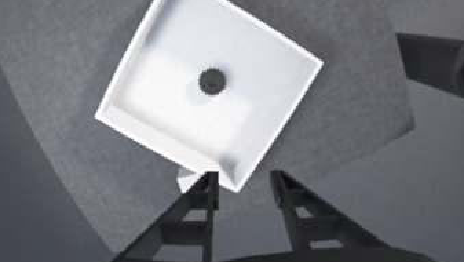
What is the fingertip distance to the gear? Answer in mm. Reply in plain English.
Right now, the gear is 217 millimetres from the gripper tips.
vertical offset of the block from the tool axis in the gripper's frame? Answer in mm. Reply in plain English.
In the wrist view, the vertical jog that puts the tool tip in line with the block is 115 millimetres down.
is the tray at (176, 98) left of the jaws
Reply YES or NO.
YES
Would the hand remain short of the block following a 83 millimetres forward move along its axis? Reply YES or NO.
YES
